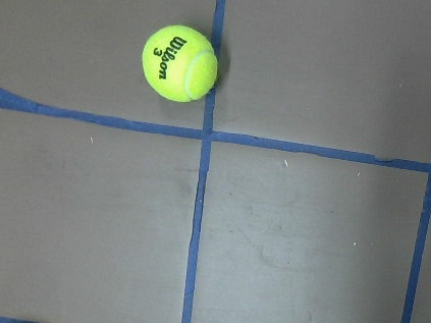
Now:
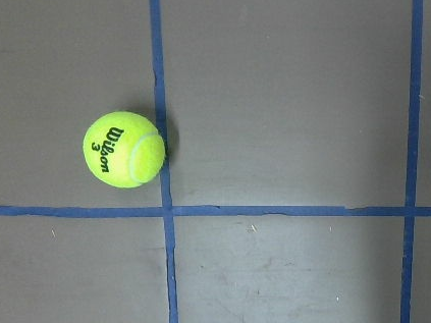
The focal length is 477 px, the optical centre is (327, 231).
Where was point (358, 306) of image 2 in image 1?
[372, 253]
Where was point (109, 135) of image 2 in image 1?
[172, 42]
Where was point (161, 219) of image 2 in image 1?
[199, 142]
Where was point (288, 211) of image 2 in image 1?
[322, 152]
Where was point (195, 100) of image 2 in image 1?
[251, 32]
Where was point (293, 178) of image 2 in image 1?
[332, 121]
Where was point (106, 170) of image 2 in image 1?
[163, 77]
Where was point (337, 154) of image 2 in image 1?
[376, 104]
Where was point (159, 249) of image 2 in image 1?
[192, 170]
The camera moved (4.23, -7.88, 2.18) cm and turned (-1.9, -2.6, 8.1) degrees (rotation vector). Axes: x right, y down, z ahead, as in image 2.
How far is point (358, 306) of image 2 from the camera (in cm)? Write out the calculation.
Same point in image 1: (372, 253)
Lens distortion: small
Corrected for the turn = (372, 253) rotated by (1.9, 2.6, -8.1) degrees = (395, 229)
Disparity in y = 229 − 306 = -77 px
Pixels from centre = 229 − 231 = -2 px
Depth = (focal length × move down − pixels from centre × move ahead) ÷ disparity = (477 × (-7.88) − (-2) × 2.18) ÷ (-77) = (-3758.76 − (-4.36)) ÷ (-77) = -3754.4 ÷ (-77) = 48.8 cm
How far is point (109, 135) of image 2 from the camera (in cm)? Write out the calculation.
Same point in image 1: (172, 42)
Lens distortion: small
Corrected for the turn = (172, 42) rotated by (1.9, 2.6, -8.1) degrees = (168, 49)
Disparity in y = 49 − 135 = -86 px
Pixels from centre = 49 − 231 = -182 px
Depth = (focal length × move down − pixels from centre × move ahead) ÷ disparity = (477 × (-7.88) − (-182) × 2.18) ÷ (-86) = (-3758.76 − (-396.76)) ÷ (-86) = -3362 ÷ (-86) = 39.1 cm
